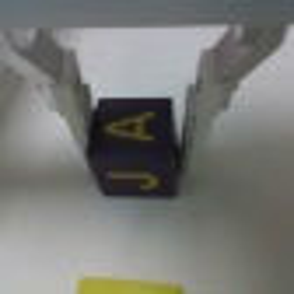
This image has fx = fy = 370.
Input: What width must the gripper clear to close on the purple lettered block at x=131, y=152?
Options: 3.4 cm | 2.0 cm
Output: 3.4 cm
